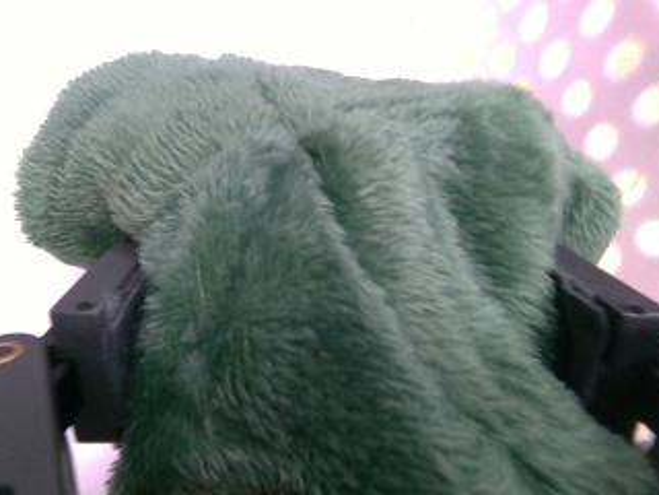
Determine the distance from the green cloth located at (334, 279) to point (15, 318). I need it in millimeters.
105 mm

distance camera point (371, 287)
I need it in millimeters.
70 mm

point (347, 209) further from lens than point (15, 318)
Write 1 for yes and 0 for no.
0

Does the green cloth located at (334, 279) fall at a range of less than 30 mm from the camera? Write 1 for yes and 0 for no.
0

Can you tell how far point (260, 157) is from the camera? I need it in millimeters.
79 mm

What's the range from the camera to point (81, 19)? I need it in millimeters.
157 mm

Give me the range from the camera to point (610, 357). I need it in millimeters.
77 mm

